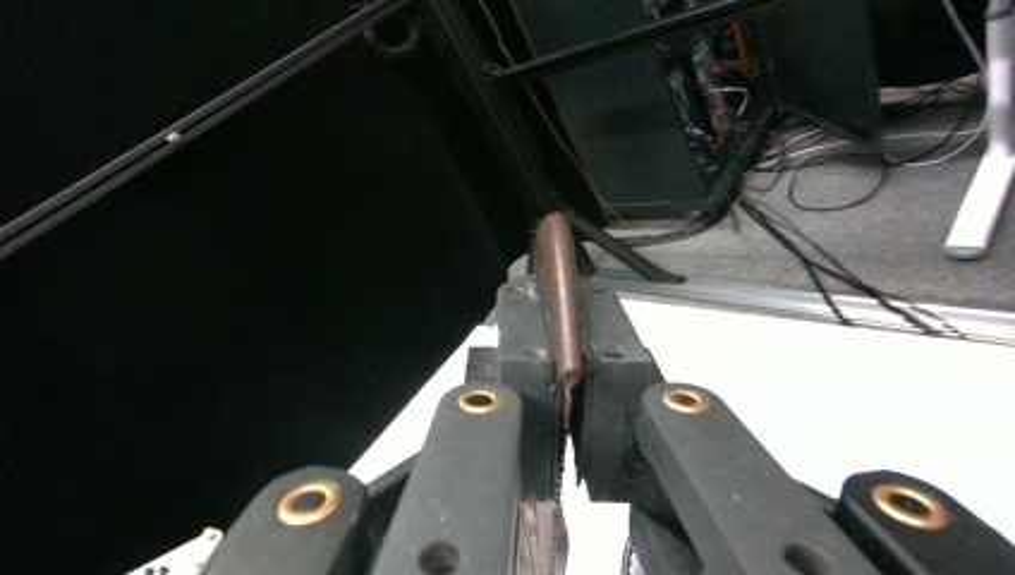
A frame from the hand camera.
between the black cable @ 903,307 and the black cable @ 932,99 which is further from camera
The black cable @ 932,99.
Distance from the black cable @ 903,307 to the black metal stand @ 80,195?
Roughly 167 cm.
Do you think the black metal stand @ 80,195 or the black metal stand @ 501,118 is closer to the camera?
The black metal stand @ 80,195.
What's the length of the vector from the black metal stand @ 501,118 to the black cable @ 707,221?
Roughly 74 cm.
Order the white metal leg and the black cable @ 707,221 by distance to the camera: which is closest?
The white metal leg.
